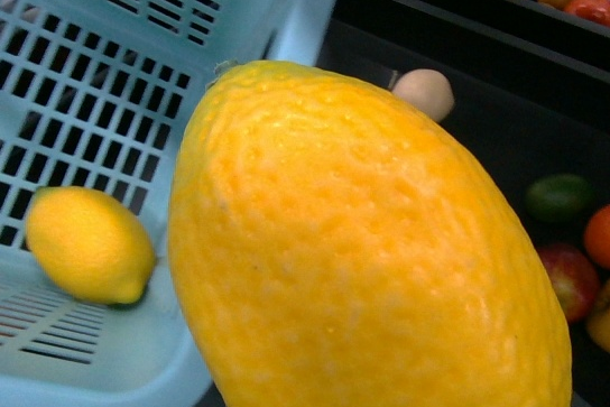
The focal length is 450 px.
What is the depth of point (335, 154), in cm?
6.1
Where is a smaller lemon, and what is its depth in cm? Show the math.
Position in the image: (91, 246)
Edge pixels: (26, 222), (152, 269)
Span in pixels = √((152 − 26)² + (269 − 222)²) = 134 px
Actual span ≈ 7.7 cm
Depth = focal length × actual span / span in pixels = 450 × 7.7 / 134 = 25.9 cm
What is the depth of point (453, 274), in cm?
5.9
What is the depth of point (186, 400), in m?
0.16
